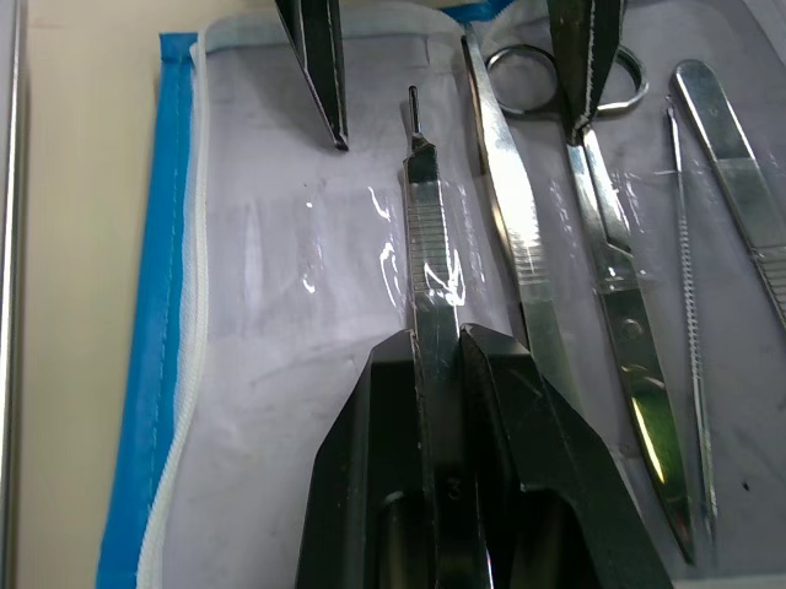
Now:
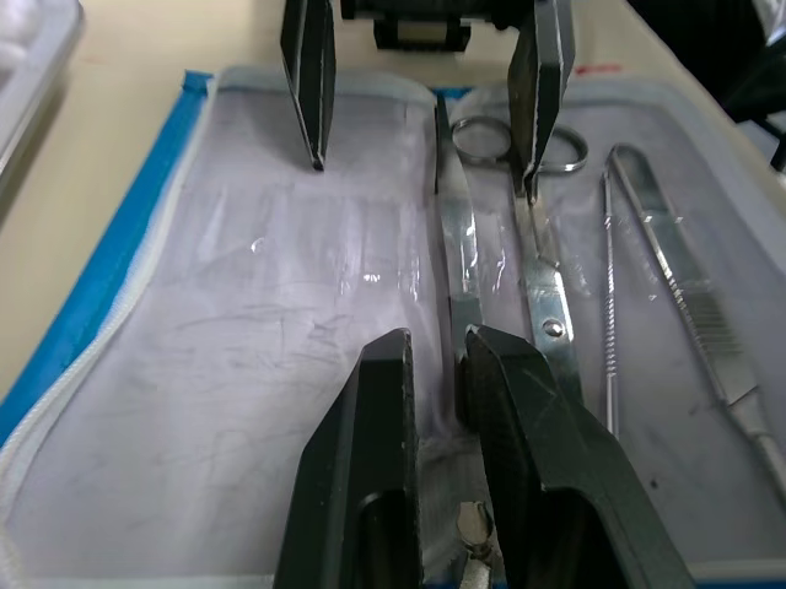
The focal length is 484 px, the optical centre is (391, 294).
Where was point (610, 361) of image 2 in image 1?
[694, 356]
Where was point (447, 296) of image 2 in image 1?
[518, 302]
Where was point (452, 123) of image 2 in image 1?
[485, 60]
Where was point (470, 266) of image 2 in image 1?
[537, 262]
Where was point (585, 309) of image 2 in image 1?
[662, 299]
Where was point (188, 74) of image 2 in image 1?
[164, 39]
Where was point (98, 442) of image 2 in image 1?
[213, 518]
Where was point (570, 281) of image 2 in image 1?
[643, 265]
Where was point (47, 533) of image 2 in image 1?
out of view
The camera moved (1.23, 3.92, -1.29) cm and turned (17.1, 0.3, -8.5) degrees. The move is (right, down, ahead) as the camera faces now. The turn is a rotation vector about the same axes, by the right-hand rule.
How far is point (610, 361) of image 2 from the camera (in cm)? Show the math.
Same point in image 1: (694, 356)
Lens distortion: small
Corrected for the turn = (694, 356) rotated by (-17.1, -0.3, 8.5) degrees = (697, 563)
Disparity in y = 563 - 361 = 202 px
Pixels from centre = 563 - 294 = 269 px
Depth = (focal length × move down - pixels from centre × move ahead) / disparity = (484 × 3.92 - 269 × (-1.29)) / 202 = (1897.28 - (-347.01)) / 202 = 2244.29 / 202 = 11.1 cm
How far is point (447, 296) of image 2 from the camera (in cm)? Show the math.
Same point in image 1: (518, 302)
Lens distortion: small
Corrected for the turn = (518, 302) rotated by (-17.1, -0.3, 8.5) degrees = (509, 471)
Disparity in y = 471 - 296 = 175 px
Pixels from centre = 471 - 294 = 177 px
Depth = (focal length × move down - pixels from centre × move ahead) / disparity = (484 × 3.92 - 177 × (-1.29)) / 175 = (1897.28 - (-228.33)) / 175 = 2125.61 / 175 = 12.1 cm
